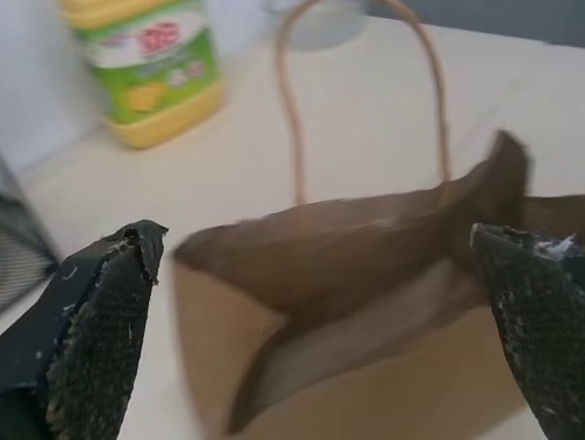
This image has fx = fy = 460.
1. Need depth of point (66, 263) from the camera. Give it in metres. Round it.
0.08m
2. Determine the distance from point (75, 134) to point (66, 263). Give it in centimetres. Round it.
54cm
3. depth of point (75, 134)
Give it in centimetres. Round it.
56cm
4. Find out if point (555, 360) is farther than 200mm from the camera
no
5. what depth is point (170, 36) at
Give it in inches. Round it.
18in
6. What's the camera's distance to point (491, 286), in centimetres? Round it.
10cm
